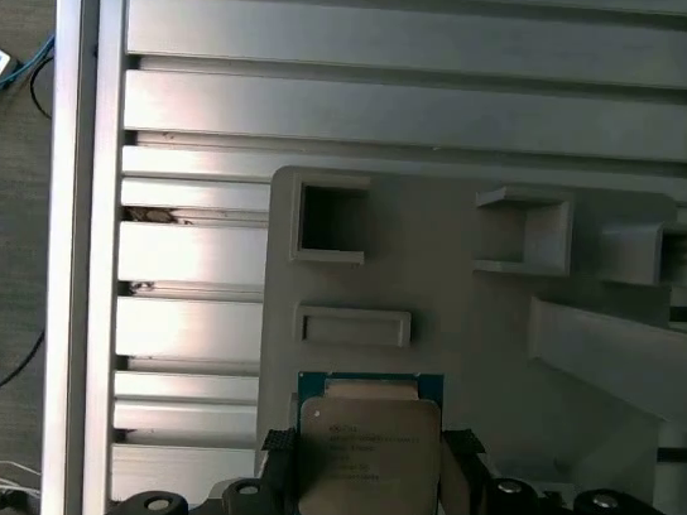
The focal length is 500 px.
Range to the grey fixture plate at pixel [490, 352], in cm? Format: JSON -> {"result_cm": 26.4}
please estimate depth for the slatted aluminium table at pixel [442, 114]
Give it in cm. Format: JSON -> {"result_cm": 26.5}
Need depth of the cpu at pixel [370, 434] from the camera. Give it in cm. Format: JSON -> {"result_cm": 14.6}
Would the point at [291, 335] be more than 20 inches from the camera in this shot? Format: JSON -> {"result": false}
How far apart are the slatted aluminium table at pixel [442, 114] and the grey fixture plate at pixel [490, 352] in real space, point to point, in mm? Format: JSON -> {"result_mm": 129}
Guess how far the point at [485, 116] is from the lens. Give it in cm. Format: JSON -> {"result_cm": 26.6}
